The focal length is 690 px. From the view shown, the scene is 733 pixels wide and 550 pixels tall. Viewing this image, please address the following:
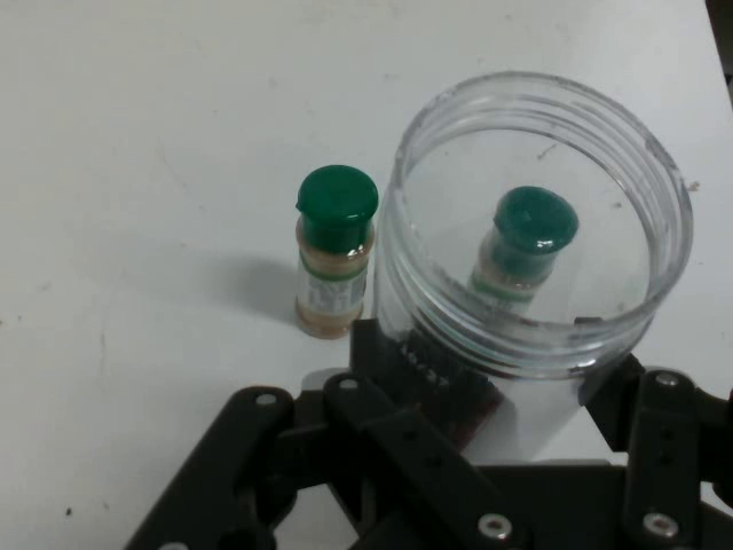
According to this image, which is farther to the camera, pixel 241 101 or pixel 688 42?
pixel 688 42

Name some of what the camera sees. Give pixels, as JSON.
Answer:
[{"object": "jar", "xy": [533, 219]}]

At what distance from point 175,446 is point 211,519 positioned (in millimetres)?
248

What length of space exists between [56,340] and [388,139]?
245 mm

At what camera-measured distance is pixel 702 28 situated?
59.1 cm

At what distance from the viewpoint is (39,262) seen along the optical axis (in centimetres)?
39.0

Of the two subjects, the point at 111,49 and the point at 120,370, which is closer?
the point at 120,370

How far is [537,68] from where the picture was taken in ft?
1.76

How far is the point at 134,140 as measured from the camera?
1.485 feet

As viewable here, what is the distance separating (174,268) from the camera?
1.301ft

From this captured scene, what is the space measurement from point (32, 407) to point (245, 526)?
0.28 meters

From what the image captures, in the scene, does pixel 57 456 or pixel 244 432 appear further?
pixel 57 456

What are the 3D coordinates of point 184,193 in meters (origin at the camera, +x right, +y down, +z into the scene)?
(-0.113, -0.051, 0.430)

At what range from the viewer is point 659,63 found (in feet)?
1.82

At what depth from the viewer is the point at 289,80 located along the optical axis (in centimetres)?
50.2

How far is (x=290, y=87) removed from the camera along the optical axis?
498 mm

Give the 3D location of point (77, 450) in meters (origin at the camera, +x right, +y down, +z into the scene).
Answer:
(-0.137, 0.083, 0.330)
